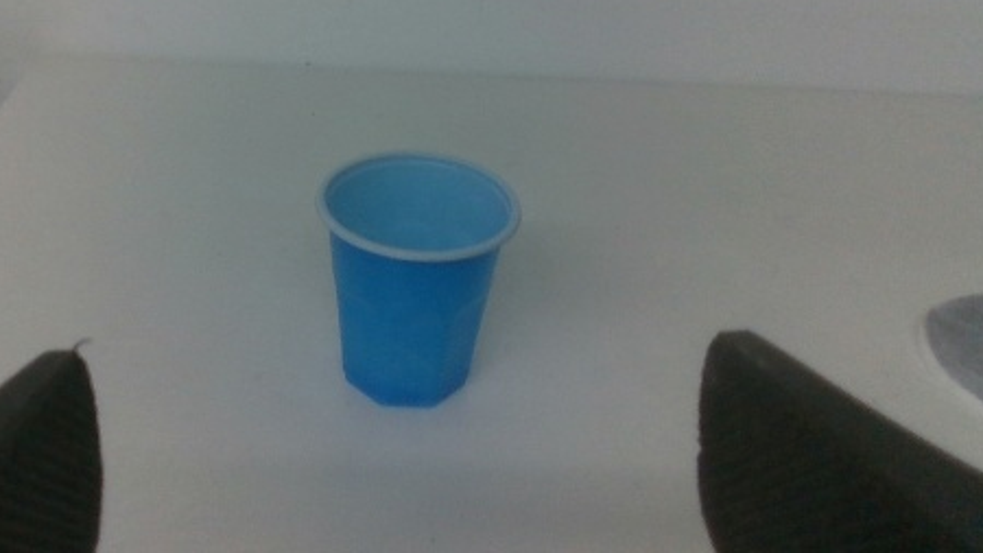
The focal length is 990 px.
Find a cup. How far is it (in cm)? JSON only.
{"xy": [418, 276], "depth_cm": 32.6}
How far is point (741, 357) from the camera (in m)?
0.107
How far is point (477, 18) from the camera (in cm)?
62.4
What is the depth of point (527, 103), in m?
0.614
